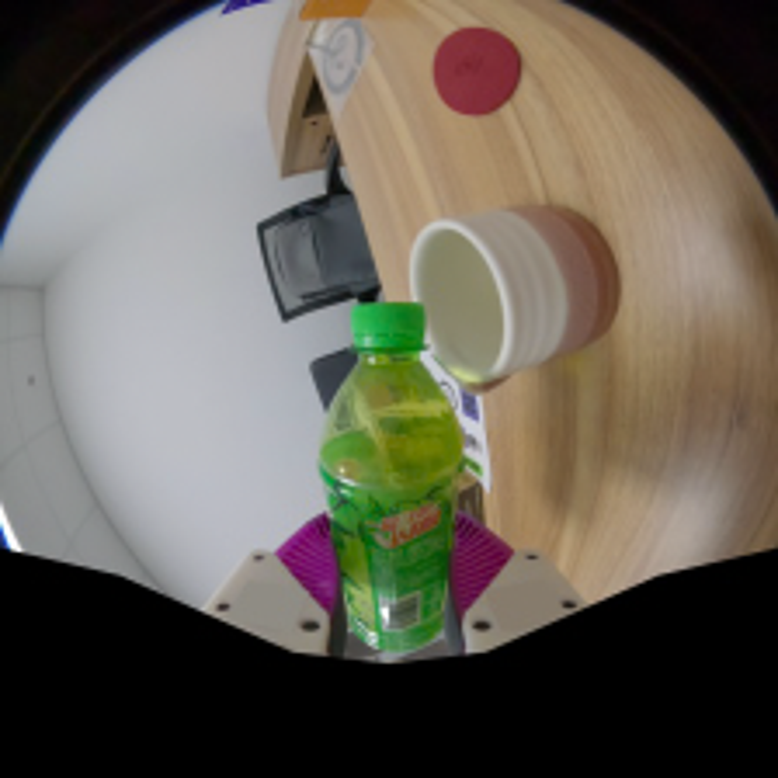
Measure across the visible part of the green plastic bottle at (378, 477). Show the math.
Real size ≈ 4.4 cm
Endpoints: (324, 477), (456, 477)
Size in pixels = 456 − 324 = 132 px
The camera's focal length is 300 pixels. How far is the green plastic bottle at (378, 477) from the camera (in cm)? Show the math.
Depth = focal length × real size / size in pixels = 300 × 4.4 / 132 = 10.0 cm
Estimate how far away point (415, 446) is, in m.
0.09
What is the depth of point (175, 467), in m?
1.34
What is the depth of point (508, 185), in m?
0.15
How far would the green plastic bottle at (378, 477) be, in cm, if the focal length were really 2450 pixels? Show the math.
Depth = focal length × real size / size in pixels = 2450 × 4.4 / 132 = 81.7 cm
